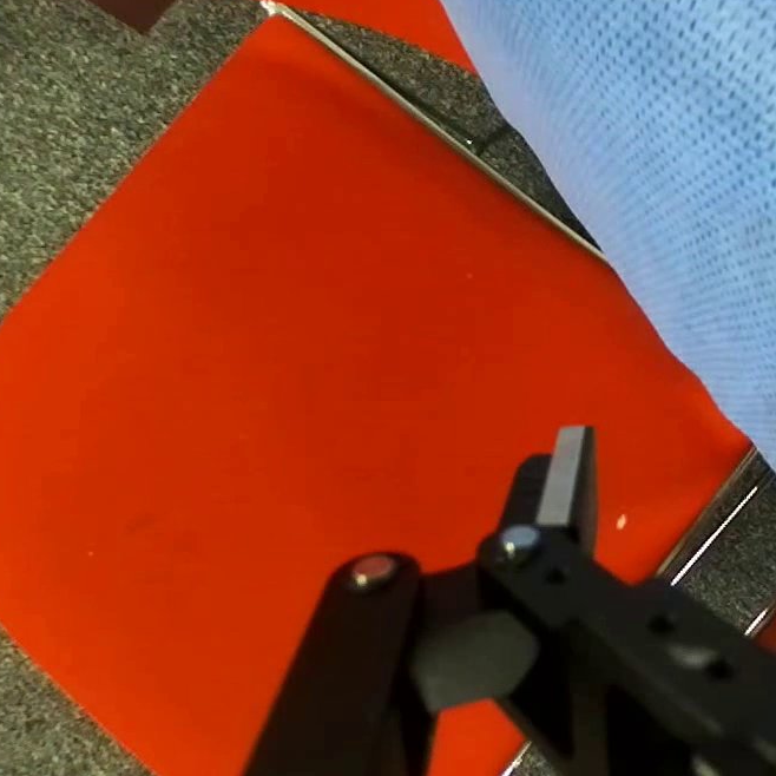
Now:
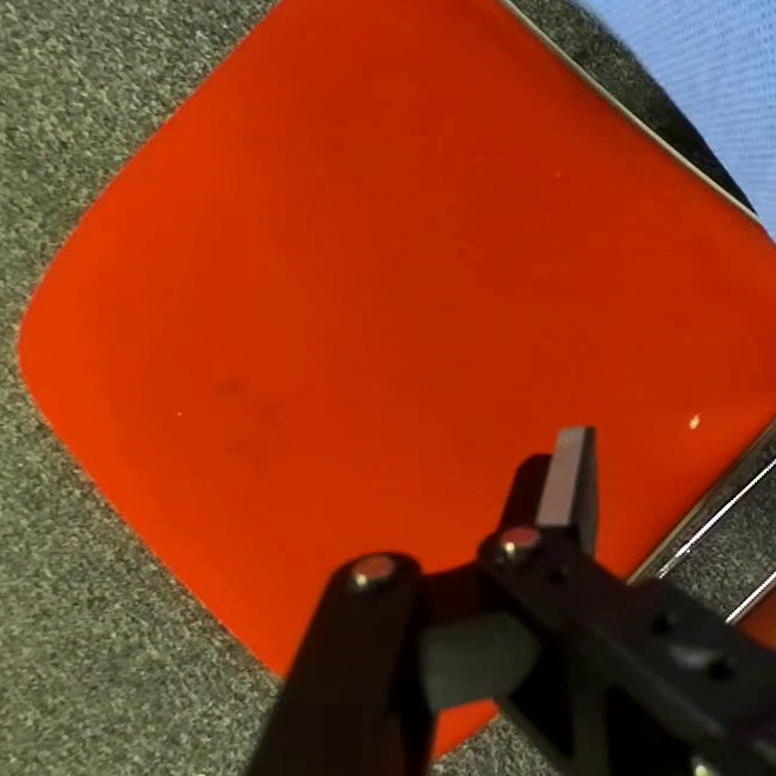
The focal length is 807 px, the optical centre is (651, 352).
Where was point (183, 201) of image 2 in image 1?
[82, 330]
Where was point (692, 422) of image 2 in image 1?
[620, 522]
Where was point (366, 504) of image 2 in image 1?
[290, 631]
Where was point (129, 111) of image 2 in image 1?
[45, 212]
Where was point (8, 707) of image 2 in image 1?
out of view
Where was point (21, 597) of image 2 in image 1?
out of view
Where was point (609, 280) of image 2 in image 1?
[525, 381]
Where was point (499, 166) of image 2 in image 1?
[407, 273]
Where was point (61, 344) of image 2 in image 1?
out of view
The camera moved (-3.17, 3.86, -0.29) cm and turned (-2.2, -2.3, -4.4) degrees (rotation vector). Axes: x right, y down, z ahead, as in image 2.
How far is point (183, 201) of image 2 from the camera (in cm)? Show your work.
In image 1: (82, 330)
Lens distortion: small
Without the rotation = (82, 330) rotated by (2.2, 2.3, 4.4) degrees = (132, 259)
Disparity in y = 259 - 201 = 58 px
Pixels from centre = 259 - 352 = -93 px
Depth = (focal length * move down - pixels from centre * move ahead) / disparity = (807 * 3.86 - (-93) * (-0.29)) / 58 = (3115.02 - 26.97) / 58 = 3088.05 / 58 = 53.2 cm
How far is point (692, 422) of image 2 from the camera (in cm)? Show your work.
In image 1: (620, 522)
Lens distortion: small
Without the rotation = (620, 522) rotated by (2.2, 2.3, 4.4) degrees = (641, 488)
Disparity in y = 488 - 422 = 66 px
Pixels from centre = 488 - 352 = 136 px
Depth = (focal length * move down - pixels from centre * move ahead) / disparity = (807 * 3.86 - 136 * (-0.29)) / 66 = (3115.02 - (-39.44)) / 66 = 3154.46 / 66 = 47.8 cm
